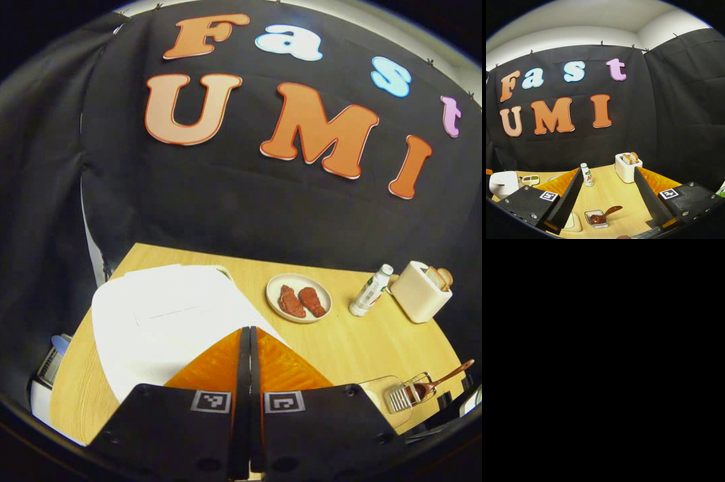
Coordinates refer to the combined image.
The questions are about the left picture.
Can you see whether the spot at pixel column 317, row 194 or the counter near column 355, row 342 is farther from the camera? the spot at pixel column 317, row 194
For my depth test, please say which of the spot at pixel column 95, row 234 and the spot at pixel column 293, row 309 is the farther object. the spot at pixel column 95, row 234
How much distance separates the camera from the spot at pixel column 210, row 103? 0.544 m
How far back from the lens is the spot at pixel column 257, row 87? 0.503 m
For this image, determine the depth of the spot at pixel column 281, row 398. 0.065 m
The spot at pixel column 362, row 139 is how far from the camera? 0.559 m
